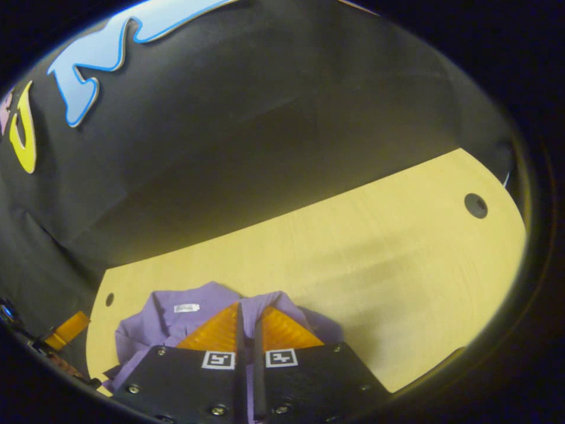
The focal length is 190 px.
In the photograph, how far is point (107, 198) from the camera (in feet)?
0.792

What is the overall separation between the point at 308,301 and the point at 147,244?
36.7 cm

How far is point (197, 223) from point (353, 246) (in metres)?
0.262

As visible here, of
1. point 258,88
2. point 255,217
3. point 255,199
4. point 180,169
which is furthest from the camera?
point 255,217

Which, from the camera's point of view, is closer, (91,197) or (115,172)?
(115,172)

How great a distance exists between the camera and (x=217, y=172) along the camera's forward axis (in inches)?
9.69

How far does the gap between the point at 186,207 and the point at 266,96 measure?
0.750 ft

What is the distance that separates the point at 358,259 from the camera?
221 mm

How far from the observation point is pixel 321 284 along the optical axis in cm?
21.6

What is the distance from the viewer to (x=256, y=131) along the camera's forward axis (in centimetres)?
21.2

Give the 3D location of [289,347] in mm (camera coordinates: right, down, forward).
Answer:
(8, 78, 74)

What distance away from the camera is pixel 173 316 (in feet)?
0.731

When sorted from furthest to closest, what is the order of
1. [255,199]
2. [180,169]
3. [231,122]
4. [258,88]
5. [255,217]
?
[255,217] > [255,199] > [180,169] > [231,122] > [258,88]

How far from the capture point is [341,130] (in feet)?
0.740

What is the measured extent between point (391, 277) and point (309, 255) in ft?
0.384

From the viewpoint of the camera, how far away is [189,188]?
0.848 ft

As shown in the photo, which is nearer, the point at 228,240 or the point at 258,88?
the point at 258,88

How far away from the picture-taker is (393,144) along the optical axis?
0.249 m

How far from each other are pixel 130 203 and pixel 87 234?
0.919ft

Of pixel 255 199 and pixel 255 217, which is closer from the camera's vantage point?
pixel 255 199

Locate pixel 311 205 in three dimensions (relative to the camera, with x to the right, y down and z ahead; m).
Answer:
(0.049, -0.013, 0.320)

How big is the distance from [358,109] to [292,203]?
0.645 feet

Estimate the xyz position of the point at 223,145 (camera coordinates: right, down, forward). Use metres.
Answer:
(-0.072, -0.097, 0.218)
